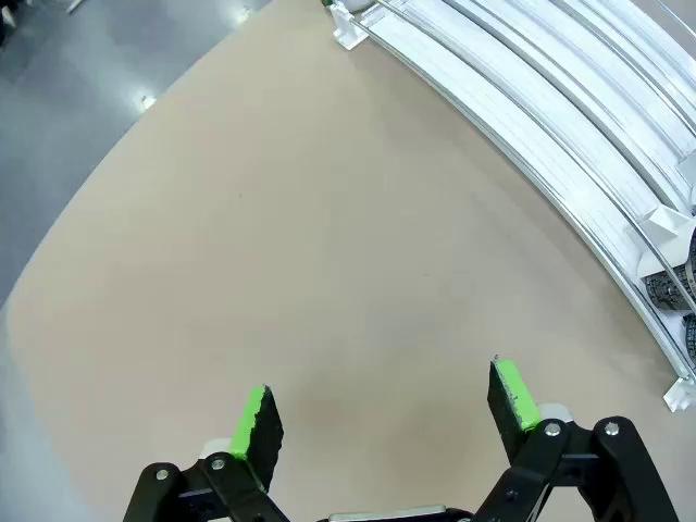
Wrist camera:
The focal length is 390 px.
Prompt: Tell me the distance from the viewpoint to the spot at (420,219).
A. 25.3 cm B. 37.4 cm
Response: A

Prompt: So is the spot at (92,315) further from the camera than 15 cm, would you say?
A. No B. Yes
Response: B

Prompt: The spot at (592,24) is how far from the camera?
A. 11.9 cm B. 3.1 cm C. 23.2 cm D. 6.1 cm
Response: C

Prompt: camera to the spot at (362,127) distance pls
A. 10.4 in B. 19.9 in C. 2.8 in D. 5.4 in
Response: A

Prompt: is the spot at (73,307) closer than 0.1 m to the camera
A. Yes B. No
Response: B

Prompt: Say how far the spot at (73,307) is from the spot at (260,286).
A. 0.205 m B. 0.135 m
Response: A

